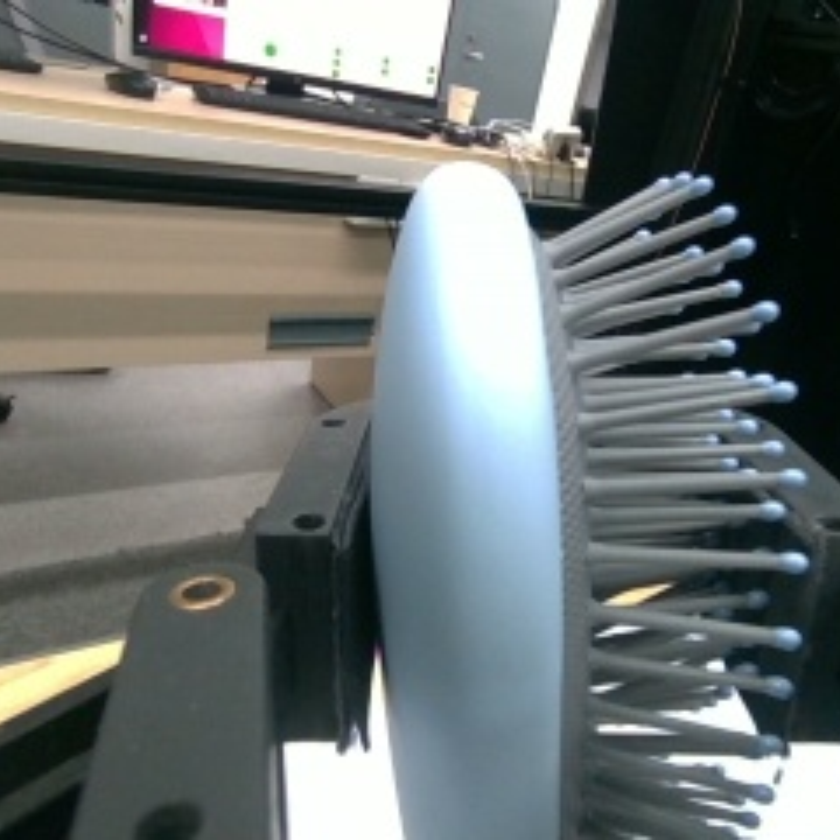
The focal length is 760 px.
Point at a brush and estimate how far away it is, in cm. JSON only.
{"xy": [502, 435], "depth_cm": 7.0}
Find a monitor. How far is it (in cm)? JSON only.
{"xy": [355, 43], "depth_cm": 150.9}
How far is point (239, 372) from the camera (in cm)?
207.2
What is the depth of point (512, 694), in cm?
6.9
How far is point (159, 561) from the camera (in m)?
1.336
